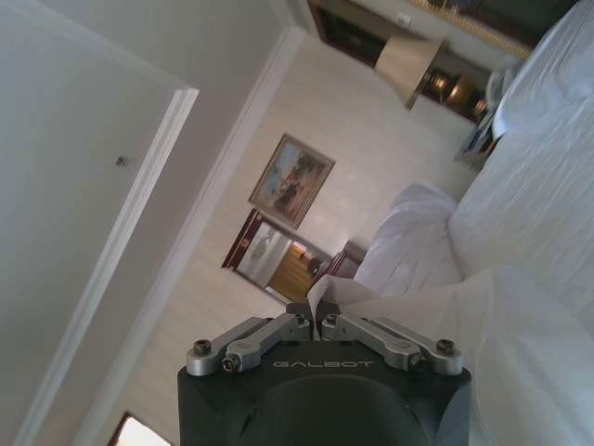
### Of the surface at (62,59) and the surface at (251,214), which sits deeper in the scene?
the surface at (251,214)

### How far does the camera sit from the surface at (136,369)?
4.34 m

### Camera-to-surface at (264,30) range?
3.26 m

### Can you tell how far the surface at (26,236) is from the camera?
2.24 m

